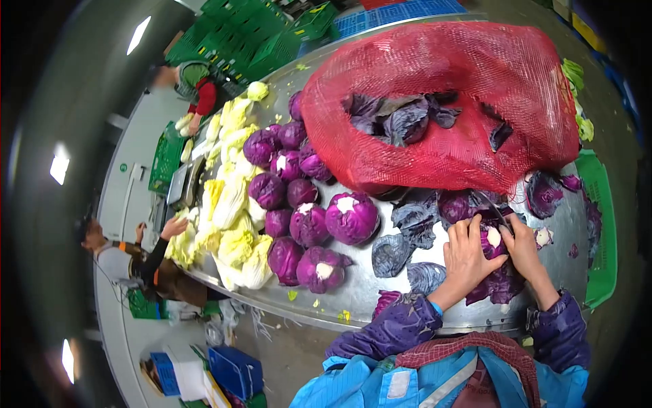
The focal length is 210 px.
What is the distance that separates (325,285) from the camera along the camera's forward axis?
0.456 m

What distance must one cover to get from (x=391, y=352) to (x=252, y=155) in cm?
60.4

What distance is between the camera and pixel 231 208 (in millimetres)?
576

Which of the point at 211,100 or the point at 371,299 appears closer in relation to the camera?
the point at 371,299

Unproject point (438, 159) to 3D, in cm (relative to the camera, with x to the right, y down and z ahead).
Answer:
(19.7, -9.0, 34.8)

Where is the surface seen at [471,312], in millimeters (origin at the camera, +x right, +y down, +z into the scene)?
(301, 226, 339)

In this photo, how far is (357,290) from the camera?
0.490m

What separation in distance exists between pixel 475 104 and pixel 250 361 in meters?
2.111

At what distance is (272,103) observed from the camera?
903 mm

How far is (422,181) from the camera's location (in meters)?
0.379

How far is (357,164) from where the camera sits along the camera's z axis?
0.425m

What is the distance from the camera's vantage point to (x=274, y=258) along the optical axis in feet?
1.678

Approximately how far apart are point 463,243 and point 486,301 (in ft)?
0.585

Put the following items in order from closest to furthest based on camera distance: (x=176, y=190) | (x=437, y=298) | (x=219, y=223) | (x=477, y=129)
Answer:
(x=437, y=298) < (x=477, y=129) < (x=219, y=223) < (x=176, y=190)

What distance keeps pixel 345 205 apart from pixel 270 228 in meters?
0.255

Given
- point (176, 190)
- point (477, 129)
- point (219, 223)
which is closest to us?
point (477, 129)

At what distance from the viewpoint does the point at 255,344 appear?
1.453m

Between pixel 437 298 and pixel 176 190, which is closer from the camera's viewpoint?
pixel 437 298

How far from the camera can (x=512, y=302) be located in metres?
0.292

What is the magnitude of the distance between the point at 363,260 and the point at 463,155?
34.8 centimetres

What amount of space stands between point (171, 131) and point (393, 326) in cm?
206.0

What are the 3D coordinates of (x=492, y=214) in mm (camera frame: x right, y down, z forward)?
(300, 11, 310)

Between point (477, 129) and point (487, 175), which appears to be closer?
point (487, 175)
